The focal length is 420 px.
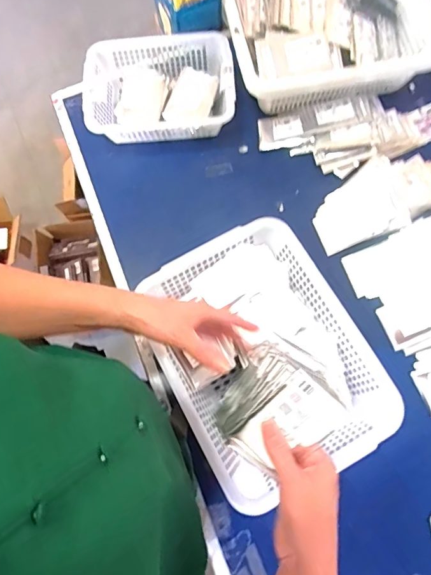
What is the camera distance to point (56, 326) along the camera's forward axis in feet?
1.422

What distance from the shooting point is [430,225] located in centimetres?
72.5

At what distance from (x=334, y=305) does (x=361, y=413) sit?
0.157 metres

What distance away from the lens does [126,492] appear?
0.281m

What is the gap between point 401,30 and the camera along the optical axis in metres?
0.795

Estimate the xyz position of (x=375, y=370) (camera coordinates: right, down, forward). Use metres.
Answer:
(0.228, 0.118, 0.615)

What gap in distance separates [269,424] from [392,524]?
14.74 inches

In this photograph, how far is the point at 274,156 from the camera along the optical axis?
0.795 m

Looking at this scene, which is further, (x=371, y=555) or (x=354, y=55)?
(x=354, y=55)

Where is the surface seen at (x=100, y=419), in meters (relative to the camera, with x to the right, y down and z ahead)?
(-0.080, 0.092, 0.300)

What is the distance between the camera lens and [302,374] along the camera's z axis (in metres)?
0.406

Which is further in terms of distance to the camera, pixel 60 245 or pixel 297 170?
pixel 60 245

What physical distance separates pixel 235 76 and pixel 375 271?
435 millimetres

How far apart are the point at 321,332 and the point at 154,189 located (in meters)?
0.413

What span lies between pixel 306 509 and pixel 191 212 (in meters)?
0.550

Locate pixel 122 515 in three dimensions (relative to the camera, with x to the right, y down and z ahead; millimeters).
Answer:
(-57, 139, 264)

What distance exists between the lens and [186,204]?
0.800 meters

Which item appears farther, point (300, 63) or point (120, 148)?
point (120, 148)

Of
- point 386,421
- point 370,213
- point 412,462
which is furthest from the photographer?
point 370,213

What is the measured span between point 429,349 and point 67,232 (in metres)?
1.108

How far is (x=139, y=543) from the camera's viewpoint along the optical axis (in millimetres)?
264

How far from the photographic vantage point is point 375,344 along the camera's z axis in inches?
28.39

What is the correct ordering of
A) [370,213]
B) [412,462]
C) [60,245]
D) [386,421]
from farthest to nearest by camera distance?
[60,245] → [370,213] → [412,462] → [386,421]
